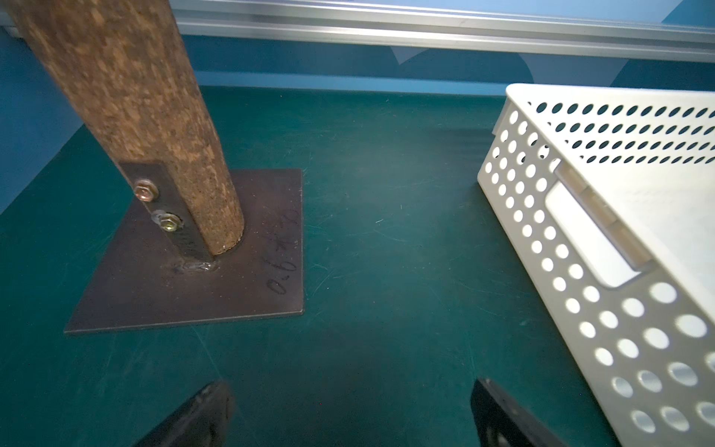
From the tips of the fingers, how far is it to the white perforated basket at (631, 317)? No need to be exact.

Approximately 14 centimetres.

For this image, determine the depth of the metal base plate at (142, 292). No need to be exact.

It's roughly 16 centimetres from the lens.

Left or right of the claw is the metal base plate?

Left, as far as I can tell.

